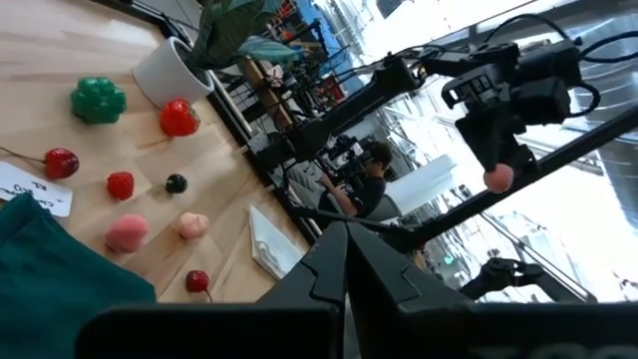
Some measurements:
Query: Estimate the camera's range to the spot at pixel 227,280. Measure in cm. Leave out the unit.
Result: 41
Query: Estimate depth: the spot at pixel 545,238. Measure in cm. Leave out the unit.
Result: 358
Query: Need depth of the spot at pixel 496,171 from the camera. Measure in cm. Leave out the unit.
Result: 41
